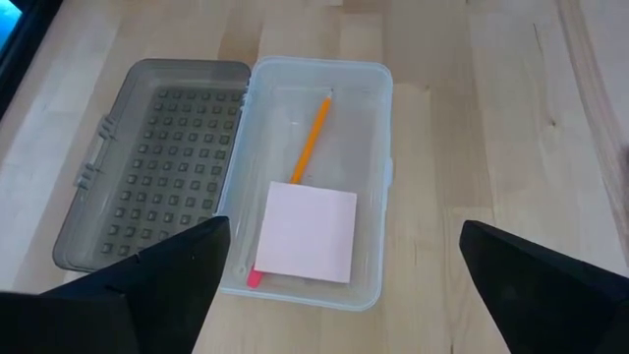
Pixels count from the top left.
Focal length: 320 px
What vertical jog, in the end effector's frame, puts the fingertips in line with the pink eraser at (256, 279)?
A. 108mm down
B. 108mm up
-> A
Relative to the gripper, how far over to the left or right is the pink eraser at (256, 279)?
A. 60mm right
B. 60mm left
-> B
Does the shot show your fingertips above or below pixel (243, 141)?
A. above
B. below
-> B
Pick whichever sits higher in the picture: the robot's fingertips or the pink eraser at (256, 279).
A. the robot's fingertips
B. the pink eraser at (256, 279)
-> A
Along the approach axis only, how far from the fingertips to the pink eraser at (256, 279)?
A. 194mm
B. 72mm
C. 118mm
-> C
